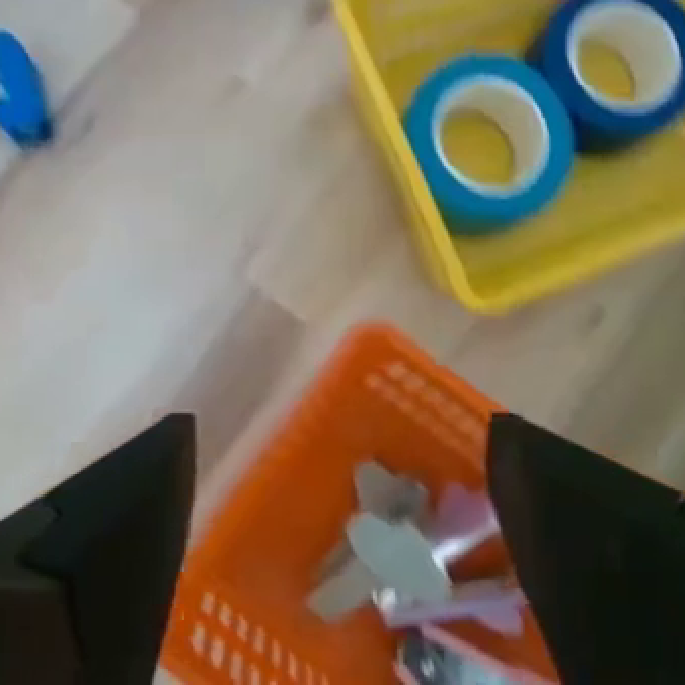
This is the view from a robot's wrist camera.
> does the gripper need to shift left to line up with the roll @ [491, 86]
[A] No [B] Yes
[A] No
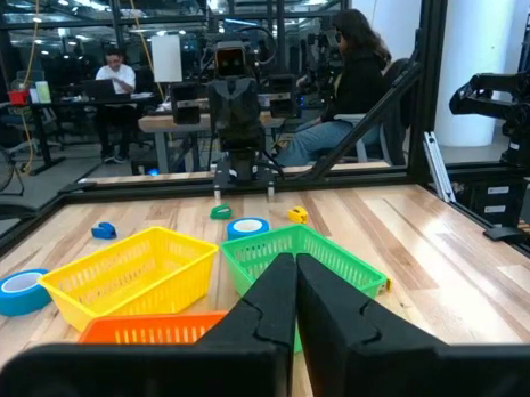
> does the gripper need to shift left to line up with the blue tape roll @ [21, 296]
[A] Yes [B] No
[A] Yes
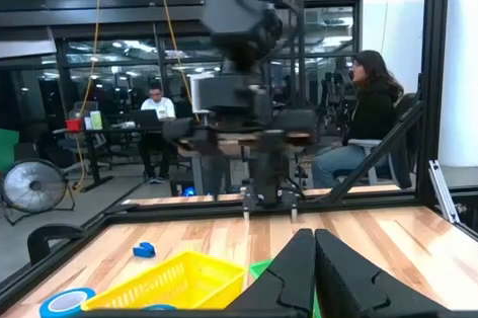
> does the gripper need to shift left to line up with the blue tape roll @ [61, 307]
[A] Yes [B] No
[A] Yes
